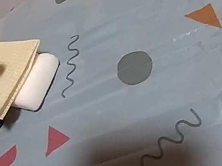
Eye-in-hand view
How long is the white soft block seen at (42, 82) at its longest point (millimeters)? Leave out the unit. Answer: 59
Where along the depth axis is the cream cloth seen at (3, 76), counting from the camera (millimeters)? Leave out the unit. Answer: 231
check: width of the white soft block seen at (42, 82) < 60 millimeters? True or false? Answer: true
